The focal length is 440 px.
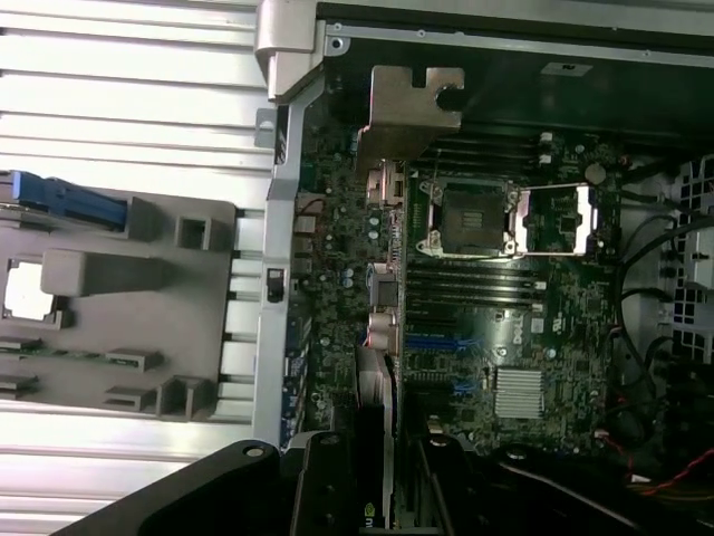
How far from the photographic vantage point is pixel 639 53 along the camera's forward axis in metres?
0.264

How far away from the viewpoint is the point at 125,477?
42.2cm

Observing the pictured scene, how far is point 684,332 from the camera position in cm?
40.7

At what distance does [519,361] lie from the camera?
41.0 cm

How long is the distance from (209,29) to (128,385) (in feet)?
1.154

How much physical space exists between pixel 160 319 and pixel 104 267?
0.124 metres

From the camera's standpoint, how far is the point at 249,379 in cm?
42.4

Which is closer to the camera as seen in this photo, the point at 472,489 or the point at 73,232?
the point at 472,489

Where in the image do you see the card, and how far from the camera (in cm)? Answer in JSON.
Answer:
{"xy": [378, 390], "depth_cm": 14.2}

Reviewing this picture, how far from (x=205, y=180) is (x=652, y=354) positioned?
447mm

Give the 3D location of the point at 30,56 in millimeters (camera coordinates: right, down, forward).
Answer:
(-317, -211, 423)

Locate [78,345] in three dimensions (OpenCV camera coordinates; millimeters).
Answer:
(-263, 69, 412)

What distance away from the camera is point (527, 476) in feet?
0.303

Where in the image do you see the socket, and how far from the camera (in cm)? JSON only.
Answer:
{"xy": [474, 211], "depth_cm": 40.8}

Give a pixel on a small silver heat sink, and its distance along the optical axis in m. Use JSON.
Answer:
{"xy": [518, 392], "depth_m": 0.405}

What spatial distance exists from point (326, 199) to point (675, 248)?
338 millimetres

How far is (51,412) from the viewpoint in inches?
16.47

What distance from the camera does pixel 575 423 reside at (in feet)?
1.351

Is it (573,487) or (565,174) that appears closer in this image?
(573,487)

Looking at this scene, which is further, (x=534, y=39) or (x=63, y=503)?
(x=63, y=503)
